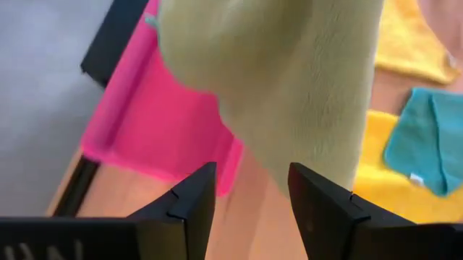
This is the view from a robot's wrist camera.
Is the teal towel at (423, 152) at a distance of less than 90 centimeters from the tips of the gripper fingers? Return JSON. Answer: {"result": true}
